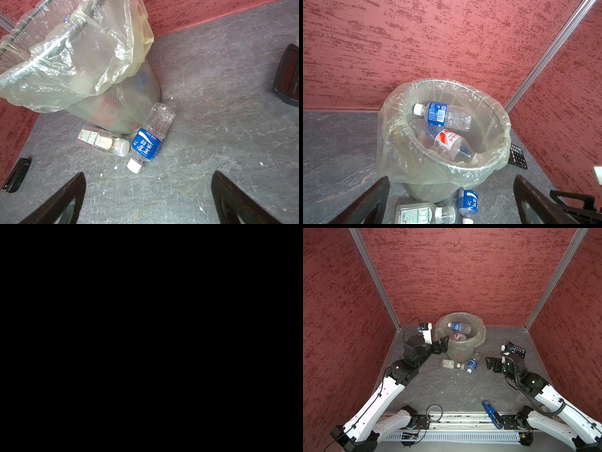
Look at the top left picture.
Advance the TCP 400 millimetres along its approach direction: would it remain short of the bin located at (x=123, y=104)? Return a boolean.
False
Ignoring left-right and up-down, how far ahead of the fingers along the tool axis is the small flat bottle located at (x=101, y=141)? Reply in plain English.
207 millimetres forward.
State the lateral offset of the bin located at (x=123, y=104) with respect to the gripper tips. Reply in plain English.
Probably 46 millimetres left.
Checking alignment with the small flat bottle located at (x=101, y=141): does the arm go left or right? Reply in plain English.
The small flat bottle located at (x=101, y=141)? left.
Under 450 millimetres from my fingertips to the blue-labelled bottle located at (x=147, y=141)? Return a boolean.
True
